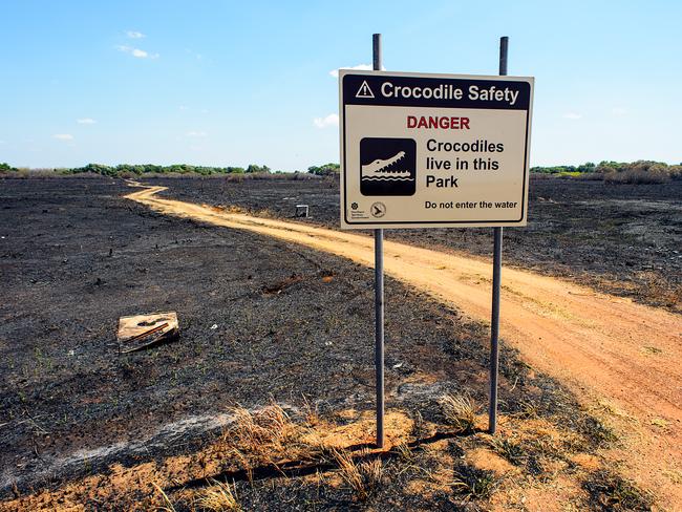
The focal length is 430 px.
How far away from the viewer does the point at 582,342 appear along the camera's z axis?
622 centimetres

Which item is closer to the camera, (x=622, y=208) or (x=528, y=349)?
(x=528, y=349)

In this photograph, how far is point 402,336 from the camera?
22.4ft

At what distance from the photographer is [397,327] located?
7215 millimetres

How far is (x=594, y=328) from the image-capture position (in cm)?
675

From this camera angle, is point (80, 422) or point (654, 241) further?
point (654, 241)

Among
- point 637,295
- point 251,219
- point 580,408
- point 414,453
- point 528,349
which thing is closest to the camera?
point 414,453

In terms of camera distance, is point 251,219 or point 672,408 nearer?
point 672,408

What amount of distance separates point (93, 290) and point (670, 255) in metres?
15.7

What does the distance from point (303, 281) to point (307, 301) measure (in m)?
1.58

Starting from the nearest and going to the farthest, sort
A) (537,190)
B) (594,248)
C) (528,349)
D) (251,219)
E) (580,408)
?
1. (580,408)
2. (528,349)
3. (594,248)
4. (251,219)
5. (537,190)

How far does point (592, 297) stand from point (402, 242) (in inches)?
317

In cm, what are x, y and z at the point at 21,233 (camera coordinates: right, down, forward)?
(-1422, -100, 1895)

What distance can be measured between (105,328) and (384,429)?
6.00 m

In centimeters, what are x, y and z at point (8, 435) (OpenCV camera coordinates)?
(-349, 189, 448)

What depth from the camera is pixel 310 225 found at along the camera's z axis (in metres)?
21.0

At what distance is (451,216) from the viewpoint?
346 centimetres

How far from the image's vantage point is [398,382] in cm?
522

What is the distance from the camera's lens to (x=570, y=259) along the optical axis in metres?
12.3

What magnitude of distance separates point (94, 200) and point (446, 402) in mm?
35913

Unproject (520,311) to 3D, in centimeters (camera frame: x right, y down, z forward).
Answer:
(327, 100, 774)

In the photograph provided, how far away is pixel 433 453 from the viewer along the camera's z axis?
369cm

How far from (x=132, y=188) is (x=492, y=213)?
172ft
